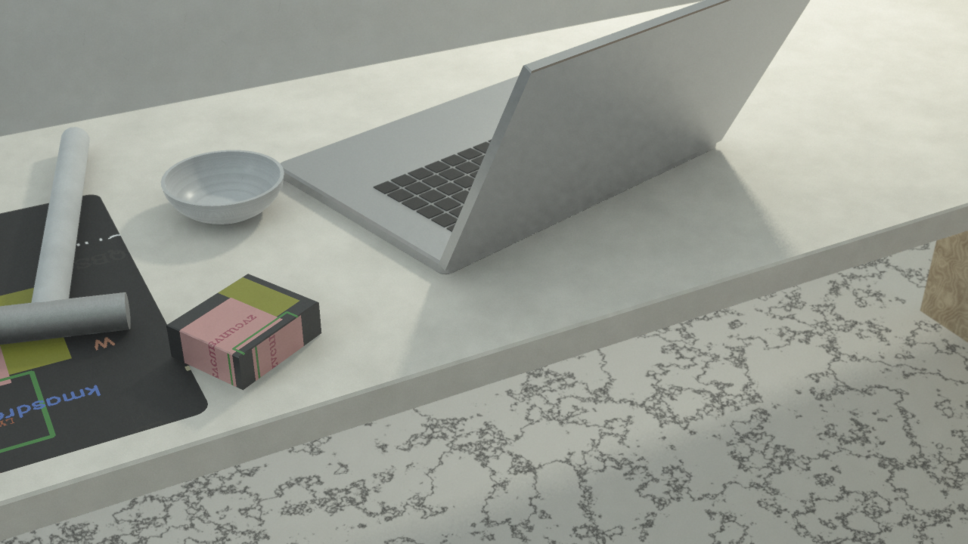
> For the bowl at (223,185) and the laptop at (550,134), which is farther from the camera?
The bowl
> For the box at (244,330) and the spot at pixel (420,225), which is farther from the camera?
The spot at pixel (420,225)
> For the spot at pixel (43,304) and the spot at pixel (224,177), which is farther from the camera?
The spot at pixel (224,177)
